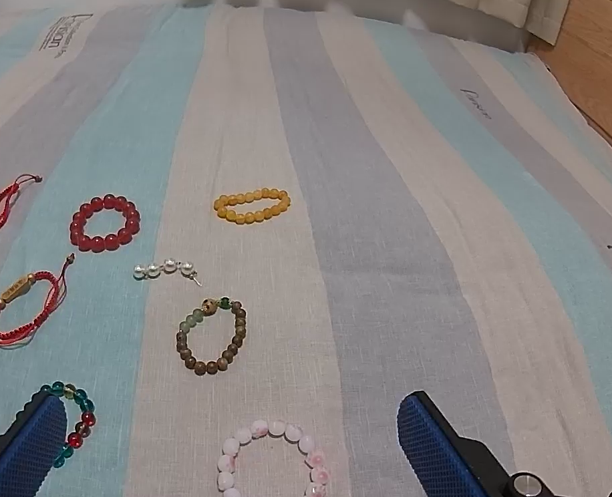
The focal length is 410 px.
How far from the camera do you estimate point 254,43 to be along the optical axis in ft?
2.864

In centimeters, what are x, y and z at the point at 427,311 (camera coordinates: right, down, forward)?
(11.2, 5.5, 36.2)

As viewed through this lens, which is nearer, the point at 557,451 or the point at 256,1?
the point at 557,451

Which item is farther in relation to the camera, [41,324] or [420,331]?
[420,331]

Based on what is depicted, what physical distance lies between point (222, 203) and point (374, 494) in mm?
304

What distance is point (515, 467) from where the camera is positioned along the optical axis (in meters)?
0.263

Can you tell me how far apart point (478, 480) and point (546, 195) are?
0.662 metres

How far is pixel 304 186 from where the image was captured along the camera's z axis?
0.470 metres

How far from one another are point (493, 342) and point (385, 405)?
137 mm

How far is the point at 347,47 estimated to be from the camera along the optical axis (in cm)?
94.6

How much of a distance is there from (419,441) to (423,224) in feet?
1.256

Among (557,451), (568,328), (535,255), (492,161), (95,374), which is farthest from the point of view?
(492,161)

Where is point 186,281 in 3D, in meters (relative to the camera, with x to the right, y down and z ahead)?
(-0.099, 0.027, 0.330)

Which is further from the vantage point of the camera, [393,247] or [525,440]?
[393,247]

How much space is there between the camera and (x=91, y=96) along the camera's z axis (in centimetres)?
59.3

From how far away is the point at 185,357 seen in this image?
27.8 centimetres

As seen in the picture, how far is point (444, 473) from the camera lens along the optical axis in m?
0.081

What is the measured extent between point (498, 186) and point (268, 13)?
82.7cm

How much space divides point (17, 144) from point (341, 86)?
0.581 m

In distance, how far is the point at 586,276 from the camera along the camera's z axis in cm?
45.9

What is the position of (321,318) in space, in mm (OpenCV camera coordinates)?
(13, 56, 333)

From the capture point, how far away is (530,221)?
52.4 centimetres

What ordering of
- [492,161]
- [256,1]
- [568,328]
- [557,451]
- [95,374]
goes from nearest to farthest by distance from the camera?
1. [95,374]
2. [557,451]
3. [568,328]
4. [492,161]
5. [256,1]
